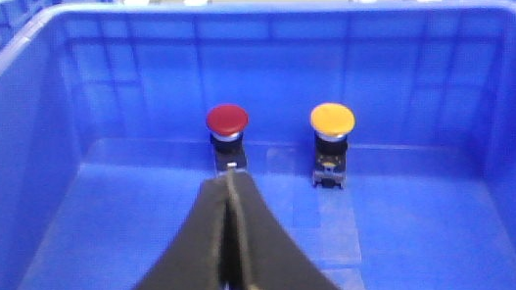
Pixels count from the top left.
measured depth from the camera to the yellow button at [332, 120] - 15 inches
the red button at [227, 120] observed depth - 16 inches
